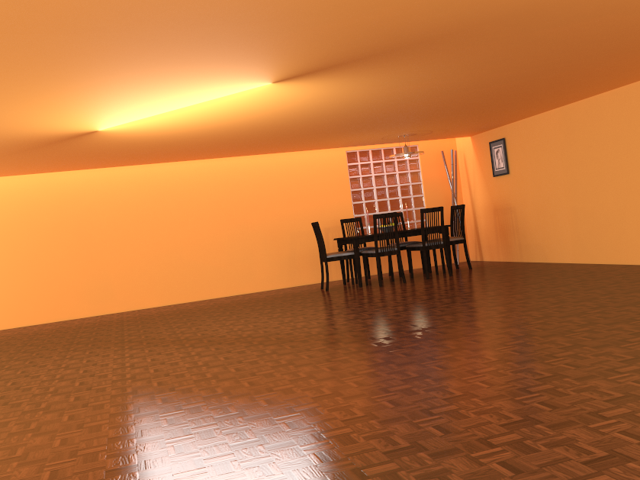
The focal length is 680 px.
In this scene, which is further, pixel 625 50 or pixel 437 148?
pixel 437 148

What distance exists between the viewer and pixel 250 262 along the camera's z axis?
28.6 feet

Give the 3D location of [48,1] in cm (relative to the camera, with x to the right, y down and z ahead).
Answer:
(-104, -91, 260)

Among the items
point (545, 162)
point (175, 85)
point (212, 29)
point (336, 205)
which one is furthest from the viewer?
point (336, 205)

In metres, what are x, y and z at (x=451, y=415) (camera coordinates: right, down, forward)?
(0.47, 0.63, 2.44)

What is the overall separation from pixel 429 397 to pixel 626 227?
469 cm

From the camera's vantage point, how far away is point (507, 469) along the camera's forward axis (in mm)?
1876

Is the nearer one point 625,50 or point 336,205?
point 625,50

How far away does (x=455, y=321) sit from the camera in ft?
14.7

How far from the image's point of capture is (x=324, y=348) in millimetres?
4104

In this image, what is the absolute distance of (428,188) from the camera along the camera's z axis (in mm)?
9454

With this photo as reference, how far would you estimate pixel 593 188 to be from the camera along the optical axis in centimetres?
695

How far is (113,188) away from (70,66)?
4.92m

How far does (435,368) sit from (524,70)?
2.81 m

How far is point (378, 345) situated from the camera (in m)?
3.98

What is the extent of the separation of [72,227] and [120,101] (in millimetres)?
4102

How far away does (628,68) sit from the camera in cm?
545

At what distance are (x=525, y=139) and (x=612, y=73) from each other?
2.36 metres

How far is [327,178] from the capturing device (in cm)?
904

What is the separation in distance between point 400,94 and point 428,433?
3.63 meters

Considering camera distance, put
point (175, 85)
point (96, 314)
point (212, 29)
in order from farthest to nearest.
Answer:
point (96, 314) > point (175, 85) > point (212, 29)

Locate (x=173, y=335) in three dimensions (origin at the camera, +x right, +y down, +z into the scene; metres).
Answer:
(-1.19, 0.78, 5.56)
